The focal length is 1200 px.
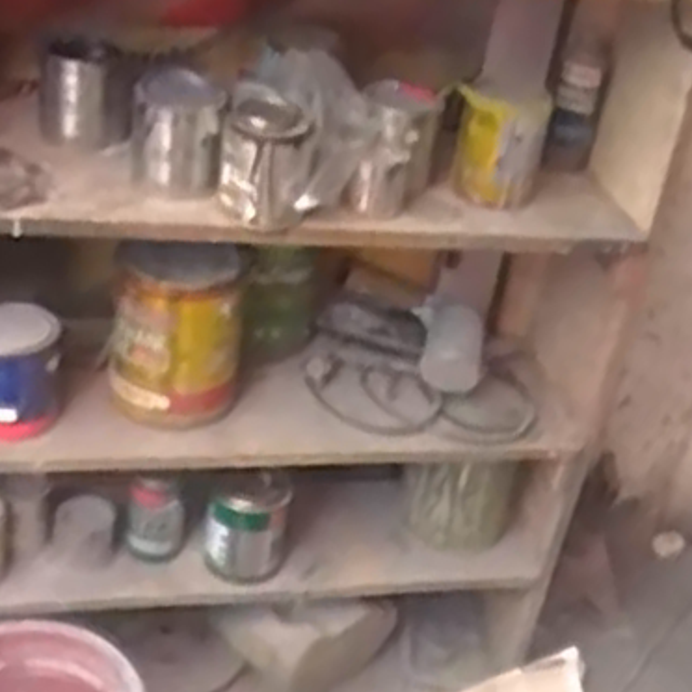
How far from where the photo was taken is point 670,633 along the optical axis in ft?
5.98

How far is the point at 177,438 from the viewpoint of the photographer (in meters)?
1.46

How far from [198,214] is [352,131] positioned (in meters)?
0.19

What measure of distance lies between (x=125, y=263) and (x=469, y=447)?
18.71 inches

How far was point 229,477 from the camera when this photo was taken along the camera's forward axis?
1531 mm

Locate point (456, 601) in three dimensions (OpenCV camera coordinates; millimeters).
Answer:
(169, 387, 1836)

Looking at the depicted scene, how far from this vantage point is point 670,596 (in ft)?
6.15

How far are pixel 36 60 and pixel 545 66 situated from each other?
60.9 cm

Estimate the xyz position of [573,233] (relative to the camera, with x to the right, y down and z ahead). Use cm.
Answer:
(26.0, -12.8, 134.7)

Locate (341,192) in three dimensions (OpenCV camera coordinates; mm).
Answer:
(-5, -165, 1288)

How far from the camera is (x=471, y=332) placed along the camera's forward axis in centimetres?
154.0

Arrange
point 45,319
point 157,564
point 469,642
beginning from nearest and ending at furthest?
point 45,319
point 157,564
point 469,642

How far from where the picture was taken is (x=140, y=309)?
4.511ft

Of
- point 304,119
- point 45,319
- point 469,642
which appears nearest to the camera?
point 304,119

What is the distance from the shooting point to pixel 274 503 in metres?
1.52

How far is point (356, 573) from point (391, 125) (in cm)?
59.7

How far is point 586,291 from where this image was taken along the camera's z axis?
1484 mm

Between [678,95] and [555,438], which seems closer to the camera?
[678,95]

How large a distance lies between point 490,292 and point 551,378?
6.38 inches

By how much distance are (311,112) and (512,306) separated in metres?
0.53

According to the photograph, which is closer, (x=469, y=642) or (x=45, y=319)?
(x=45, y=319)

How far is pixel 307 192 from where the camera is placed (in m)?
1.29

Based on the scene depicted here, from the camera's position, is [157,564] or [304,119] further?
[157,564]
